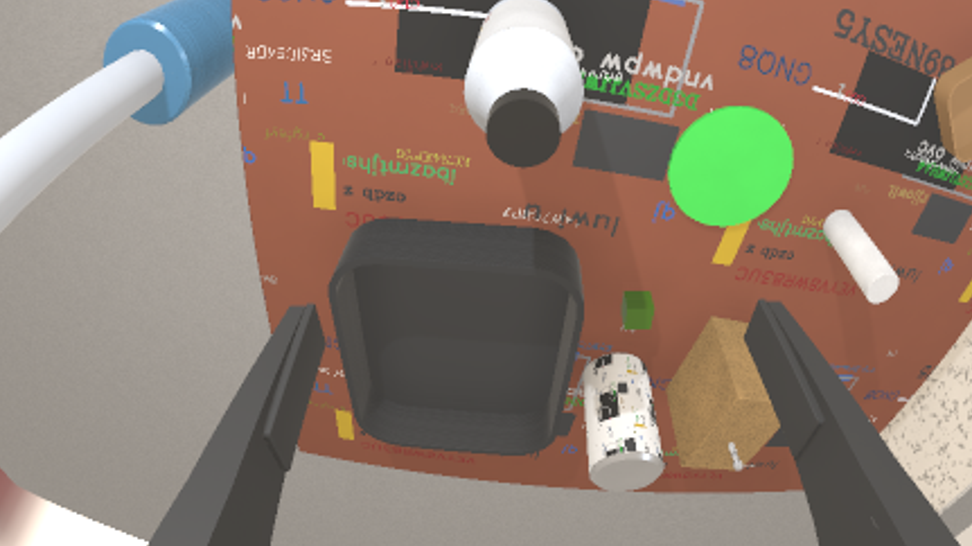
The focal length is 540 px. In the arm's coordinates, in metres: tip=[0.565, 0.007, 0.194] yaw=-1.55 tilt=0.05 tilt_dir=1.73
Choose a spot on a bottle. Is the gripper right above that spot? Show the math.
Bottle: pixel (524, 73)
Going straight down, the gripper lands at: (536, 117)
Gap right in the picture ≈ -0.005 m
Gap up in the picture ≈ 0.009 m
Picture right, in the arm's axes = (cos(yaw), sin(yaw)) = (cos(-1.55), sin(-1.55)) = (0.021, -1.000)
Picture up, in the arm's axes = (-sin(yaw), cos(yaw)) = (1.000, 0.021)
Move = gap right * picture right + gap up * picture up = -0.005 * (0.021, -1.000) + 0.009 * (1.000, 0.021) = (0.009, 0.005) m
Target = tip + move = (0.565, 0.007) + (0.009, 0.005) = (0.574, 0.012) m
Length of the move = sqrt(0.009^2 + 0.005^2) = 0.010 m
Lined up (within 0.02 m)? 0.010 < 0.02, so yes
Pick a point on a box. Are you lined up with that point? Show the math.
Box: pixel (720, 400)
Going straight down, the gripper lands at: (536, 117)
Gap right in the picture ≈ 0.172 m
Gap up in the picture ≈ -0.279 m
Picture right, in the arm's axes = (cos(yaw), sin(yaw)) = (cos(-1.55), sin(-1.55)) = (0.021, -1.000)
Picture up, in the arm's axes = (-sin(yaw), cos(yaw)) = (1.000, 0.021)
Move = gap right * picture right + gap up * picture up = 0.172 * (0.021, -1.000) + (-0.279) * (1.000, 0.021) = (-0.275, -0.178) m
Target = tip + move = (0.565, 0.007) + (-0.275, -0.178) = (0.290, -0.171) m
Length of the move = sqrt((-0.275)^2 + (-0.178)^2) = 0.328 m
Lined up (within 0.02 m)? 0.328 >= 0.02, so no
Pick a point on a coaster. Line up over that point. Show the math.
Coaster: pixel (729, 165)
Going straight down, the gripper lands at: (536, 117)
Gap right in the picture ≈ 0.154 m
Gap up in the picture ≈ -0.097 m
Picture right, in the arm's axes = (cos(yaw), sin(yaw)) = (cos(-1.55), sin(-1.55)) = (0.021, -1.000)
Picture up, in the arm's axes = (-sin(yaw), cos(yaw)) = (1.000, 0.021)
Move = gap right * picture right + gap up * picture up = 0.154 * (0.021, -1.000) + (-0.097) * (1.000, 0.021) = (-0.094, -0.156) m
Target = tip + move = (0.565, 0.007) + (-0.094, -0.156) = (0.471, -0.149) m
Length of the move = sqrt((-0.094)^2 + (-0.156)^2) = 0.182 m
Lined up already (within 0.02 m)? 0.182 >= 0.02, so no
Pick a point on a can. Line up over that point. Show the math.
Can: pixel (621, 423)
Going straight down, the gripper lands at: (536, 117)
Gap right in the picture ≈ 0.087 m
Gap up in the picture ≈ -0.303 m
Picture right, in the arm's axes = (cos(yaw), sin(yaw)) = (cos(-1.55), sin(-1.55)) = (0.021, -1.000)
Picture up, in the arm's axes = (-sin(yaw), cos(yaw)) = (1.000, 0.021)
Move = gap right * picture right + gap up * picture up = 0.087 * (0.021, -1.000) + (-0.303) * (1.000, 0.021) = (-0.301, -0.093) m
Target = tip + move = (0.565, 0.007) + (-0.301, -0.093) = (0.264, -0.086) m
Length of the move = sqrt((-0.301)^2 + (-0.093)^2) = 0.315 m
Lined up already (within 0.02 m)? 0.315 >= 0.02, so no
